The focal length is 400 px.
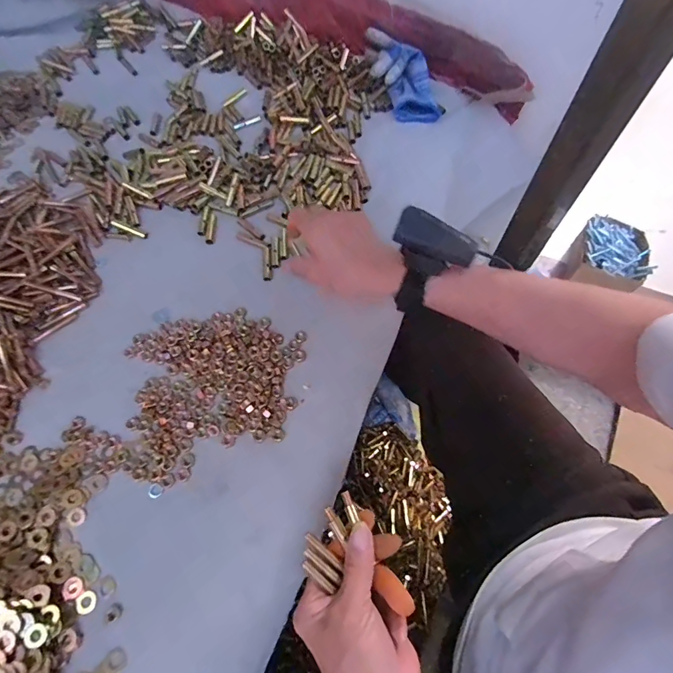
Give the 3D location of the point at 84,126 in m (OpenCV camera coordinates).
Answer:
(-0.394, -0.329, 0.631)

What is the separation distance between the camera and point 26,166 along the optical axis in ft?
1.977

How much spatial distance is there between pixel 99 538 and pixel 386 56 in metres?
0.722

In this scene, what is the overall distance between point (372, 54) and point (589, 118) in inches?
14.98

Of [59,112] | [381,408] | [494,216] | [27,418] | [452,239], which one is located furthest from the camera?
[381,408]

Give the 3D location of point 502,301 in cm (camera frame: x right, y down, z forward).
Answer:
(14.5, -3.1, 35.3)

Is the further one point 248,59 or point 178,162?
point 248,59

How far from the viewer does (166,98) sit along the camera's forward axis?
2.151ft

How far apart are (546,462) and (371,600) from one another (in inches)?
12.83

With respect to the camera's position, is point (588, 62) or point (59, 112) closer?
point (588, 62)

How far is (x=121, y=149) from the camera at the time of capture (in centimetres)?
60.1

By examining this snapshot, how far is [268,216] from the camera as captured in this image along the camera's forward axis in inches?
20.84

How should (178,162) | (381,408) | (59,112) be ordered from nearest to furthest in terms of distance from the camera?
(178,162)
(59,112)
(381,408)

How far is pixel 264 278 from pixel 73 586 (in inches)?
13.83

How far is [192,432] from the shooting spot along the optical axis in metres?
0.411

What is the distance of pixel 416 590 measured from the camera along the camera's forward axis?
2.101ft

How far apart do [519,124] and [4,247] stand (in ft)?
2.485

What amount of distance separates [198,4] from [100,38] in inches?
7.50

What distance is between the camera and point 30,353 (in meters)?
0.455

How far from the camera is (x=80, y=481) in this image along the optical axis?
0.399 m

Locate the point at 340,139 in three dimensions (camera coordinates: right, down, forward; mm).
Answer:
(6, -285, 585)

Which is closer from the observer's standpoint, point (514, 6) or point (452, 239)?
point (452, 239)

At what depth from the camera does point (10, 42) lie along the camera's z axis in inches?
29.55
